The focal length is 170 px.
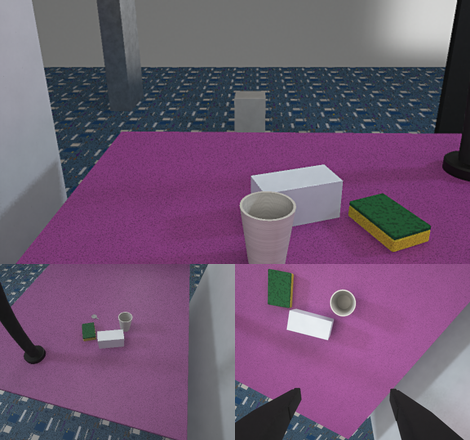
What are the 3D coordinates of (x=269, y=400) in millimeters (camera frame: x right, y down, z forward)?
(-777, 451, 1552)

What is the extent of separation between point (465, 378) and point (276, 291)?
2.118 feet

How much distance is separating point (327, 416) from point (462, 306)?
23.26 inches

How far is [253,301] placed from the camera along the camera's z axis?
1.609ft

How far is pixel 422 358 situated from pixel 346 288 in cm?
54.3

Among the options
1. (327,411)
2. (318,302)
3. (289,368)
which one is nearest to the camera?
(318,302)

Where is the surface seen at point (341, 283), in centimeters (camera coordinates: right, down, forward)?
(-3.2, -19.7, 47.8)

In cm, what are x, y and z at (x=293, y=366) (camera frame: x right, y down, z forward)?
(-20.1, 4.8, 56.0)

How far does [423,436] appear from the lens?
95mm

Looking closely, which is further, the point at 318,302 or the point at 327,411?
the point at 327,411

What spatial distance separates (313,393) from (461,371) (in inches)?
20.83

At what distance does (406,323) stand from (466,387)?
0.281 meters

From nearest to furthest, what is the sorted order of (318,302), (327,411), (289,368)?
(318,302) → (289,368) → (327,411)

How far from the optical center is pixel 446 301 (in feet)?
1.633

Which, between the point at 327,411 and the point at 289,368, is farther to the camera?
the point at 327,411

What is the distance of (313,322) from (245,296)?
8.86 inches

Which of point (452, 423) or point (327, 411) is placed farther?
point (327, 411)

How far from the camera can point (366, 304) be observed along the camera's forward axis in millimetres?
497

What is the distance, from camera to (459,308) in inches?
19.89

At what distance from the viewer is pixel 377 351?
0.546 meters

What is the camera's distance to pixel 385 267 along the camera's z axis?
1.528ft

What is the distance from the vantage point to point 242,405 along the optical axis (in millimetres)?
1567

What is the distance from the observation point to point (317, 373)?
0.570 metres
